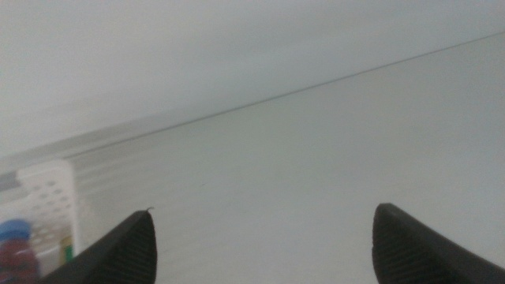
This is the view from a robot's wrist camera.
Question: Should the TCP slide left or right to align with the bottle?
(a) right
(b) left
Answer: b

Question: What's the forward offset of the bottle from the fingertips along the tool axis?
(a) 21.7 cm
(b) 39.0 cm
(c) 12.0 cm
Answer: a

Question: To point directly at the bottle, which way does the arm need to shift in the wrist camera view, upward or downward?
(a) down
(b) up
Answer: a

